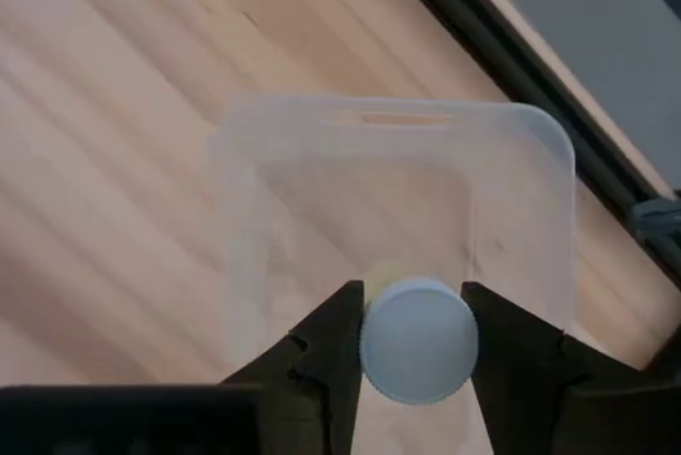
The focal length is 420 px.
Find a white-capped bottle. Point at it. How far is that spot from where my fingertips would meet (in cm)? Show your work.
Where the fingertips would meet: pixel (418, 295), depth ≈ 10.9 cm
White-capped bottle: pixel (417, 338), depth ≈ 8.7 cm
Ahead = object depth - fingertip depth = 8.7 - 10.9 = -2.2 cm
Right of the fingertips ≈ -0.2 cm
Down from the fingertips ≈ 0.5 cm
Total distance = √(ahead² + right² + down²) = √((-2.2)² + (-0.2)² + 0.5²) = 2.3 cm
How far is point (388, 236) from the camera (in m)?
0.24
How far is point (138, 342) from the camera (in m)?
0.22
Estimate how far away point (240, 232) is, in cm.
22.5
